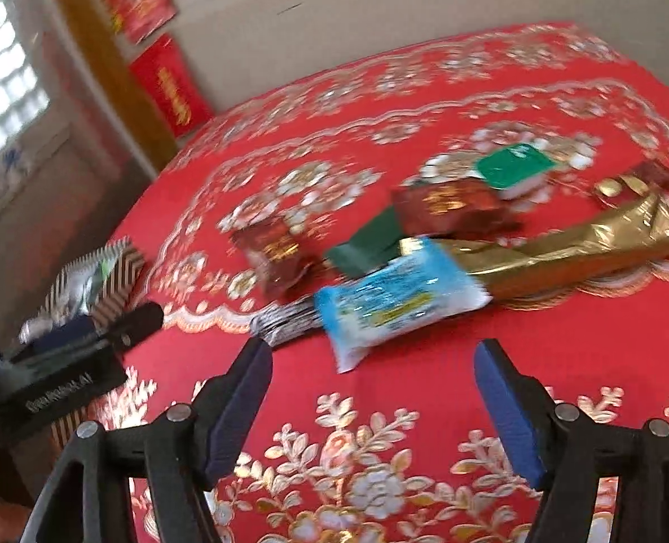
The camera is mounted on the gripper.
Q1. What's the camera's distance to point 371,442? A rough figure will do. Write numbers in words.
A1. six inches

Q2. Measure how far the striped box located at 95,287 and point 579,23 are from each other. A rough figure will do. Write numbers in words.
A2. thirty-four inches

Q3. Tell me the distance from the viewpoint to the blue pack located at 399,304. A rough figure will do. Write numbers in words.
A3. seven inches

Q4. Am I right that point 268,120 is closer to the camera than point 304,464, or not? True or false?
A4. false

Q5. How far from the camera would you say the striped box located at 95,287 is? A rough figure will do. Write numbers in words.
A5. fourteen inches

Q6. Not the pixel distance, the real one: how far is the blue pack located at 399,304 from the long gold pack located at 574,247? A rough figure will do. Write numbers in words.
A6. four inches

